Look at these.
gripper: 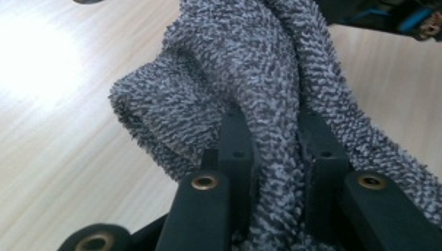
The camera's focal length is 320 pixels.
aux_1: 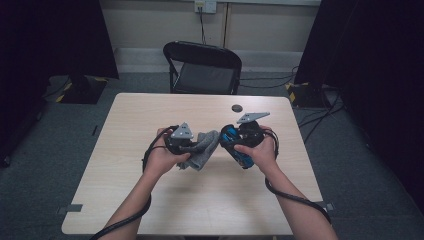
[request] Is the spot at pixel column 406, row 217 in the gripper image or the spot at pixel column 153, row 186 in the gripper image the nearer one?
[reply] the spot at pixel column 406, row 217 in the gripper image
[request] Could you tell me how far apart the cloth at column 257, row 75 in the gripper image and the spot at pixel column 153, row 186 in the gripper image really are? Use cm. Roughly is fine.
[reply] about 16 cm
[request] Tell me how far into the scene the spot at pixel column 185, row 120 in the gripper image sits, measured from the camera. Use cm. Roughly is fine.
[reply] about 10 cm
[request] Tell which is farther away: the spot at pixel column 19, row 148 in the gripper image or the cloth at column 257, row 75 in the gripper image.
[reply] the spot at pixel column 19, row 148 in the gripper image
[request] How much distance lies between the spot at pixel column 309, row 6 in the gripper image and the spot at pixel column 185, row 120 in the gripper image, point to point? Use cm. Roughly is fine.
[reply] about 5 cm
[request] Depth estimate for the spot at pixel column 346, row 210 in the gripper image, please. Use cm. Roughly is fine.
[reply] about 7 cm
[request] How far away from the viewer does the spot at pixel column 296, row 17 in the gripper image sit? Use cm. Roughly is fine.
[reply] about 9 cm
